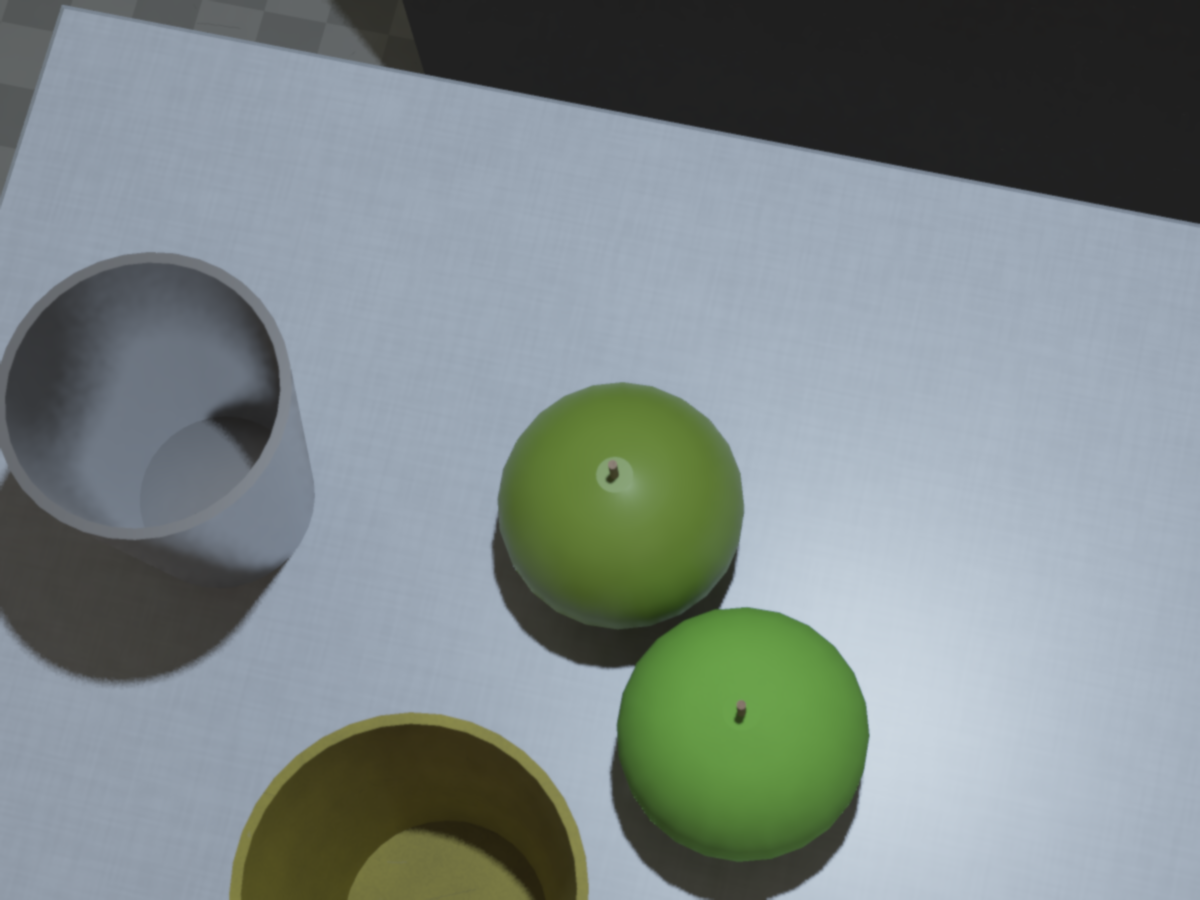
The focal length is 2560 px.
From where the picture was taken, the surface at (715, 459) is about 705mm away.
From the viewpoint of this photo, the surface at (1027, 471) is 752mm away.
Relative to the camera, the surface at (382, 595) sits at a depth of 754mm.
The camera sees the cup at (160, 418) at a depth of 756mm.
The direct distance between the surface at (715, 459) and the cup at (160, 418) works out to 170mm.
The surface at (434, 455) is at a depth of 765mm.
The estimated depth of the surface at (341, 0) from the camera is 1509mm.
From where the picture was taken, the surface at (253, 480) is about 657mm away.
